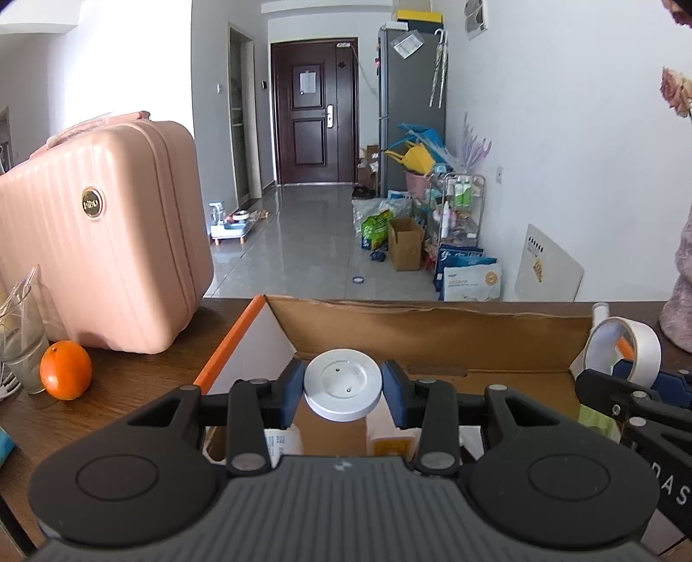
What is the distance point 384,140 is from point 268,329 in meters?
2.61

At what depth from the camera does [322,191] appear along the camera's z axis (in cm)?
403.2

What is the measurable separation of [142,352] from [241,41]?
153.18 inches

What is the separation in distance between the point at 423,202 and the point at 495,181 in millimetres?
721

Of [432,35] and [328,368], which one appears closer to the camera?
[328,368]

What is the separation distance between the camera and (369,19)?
10.258ft

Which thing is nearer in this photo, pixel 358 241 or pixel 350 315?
pixel 350 315

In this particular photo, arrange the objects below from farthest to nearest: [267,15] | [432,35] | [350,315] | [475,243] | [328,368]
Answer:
[267,15] > [432,35] > [475,243] > [350,315] > [328,368]

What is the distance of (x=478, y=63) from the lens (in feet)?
4.95

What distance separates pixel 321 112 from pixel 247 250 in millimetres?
2561

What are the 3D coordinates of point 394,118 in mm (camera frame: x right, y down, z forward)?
(417, -1423, 2427)

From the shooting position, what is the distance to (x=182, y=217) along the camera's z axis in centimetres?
29.1

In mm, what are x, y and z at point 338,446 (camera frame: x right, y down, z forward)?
(-4, 118, 220)

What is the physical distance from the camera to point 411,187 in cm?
245.1

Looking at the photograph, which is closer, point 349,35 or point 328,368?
point 328,368

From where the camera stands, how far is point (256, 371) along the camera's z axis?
24.0cm

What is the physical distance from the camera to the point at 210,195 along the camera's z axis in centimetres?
251.6

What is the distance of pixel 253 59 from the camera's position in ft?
9.84

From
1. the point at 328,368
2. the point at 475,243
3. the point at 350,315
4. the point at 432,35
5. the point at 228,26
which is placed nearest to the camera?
the point at 328,368

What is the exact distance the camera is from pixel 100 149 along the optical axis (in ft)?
0.60

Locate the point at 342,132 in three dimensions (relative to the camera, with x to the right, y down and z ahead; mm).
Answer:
(-28, -2110, 4038)

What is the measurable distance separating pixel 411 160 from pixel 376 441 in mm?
2397

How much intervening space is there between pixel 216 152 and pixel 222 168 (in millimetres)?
199
